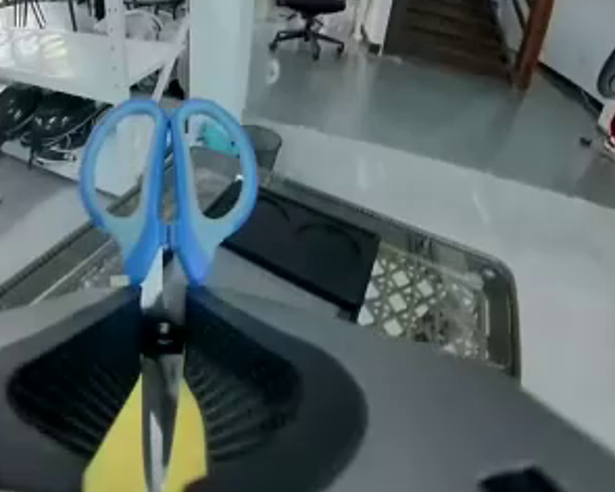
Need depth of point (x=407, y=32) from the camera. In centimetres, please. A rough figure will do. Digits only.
276
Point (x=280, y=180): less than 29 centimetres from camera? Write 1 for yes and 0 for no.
0
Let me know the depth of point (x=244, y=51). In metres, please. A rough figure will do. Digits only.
1.18
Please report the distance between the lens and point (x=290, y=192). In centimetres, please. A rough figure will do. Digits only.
56
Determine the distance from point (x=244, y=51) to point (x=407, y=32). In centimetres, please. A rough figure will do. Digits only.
236
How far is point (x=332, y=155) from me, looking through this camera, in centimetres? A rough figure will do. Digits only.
149
